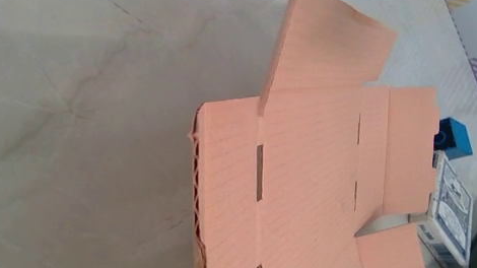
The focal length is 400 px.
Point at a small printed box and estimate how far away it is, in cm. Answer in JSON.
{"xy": [445, 225], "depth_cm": 33.3}
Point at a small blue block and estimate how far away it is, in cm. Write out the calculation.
Location: (452, 139)
Opposite edges: (445, 118), (455, 157)
Size in the image = sqrt((455 - 445)^2 + (157 - 118)^2) = 40 px
Physical size ≈ 4.0 cm
Distance = focal length * physical size / size in the image = 400 * 4.0 / 40 = 40.0 cm
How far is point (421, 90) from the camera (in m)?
0.278
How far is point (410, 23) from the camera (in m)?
0.482
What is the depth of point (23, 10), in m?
0.175
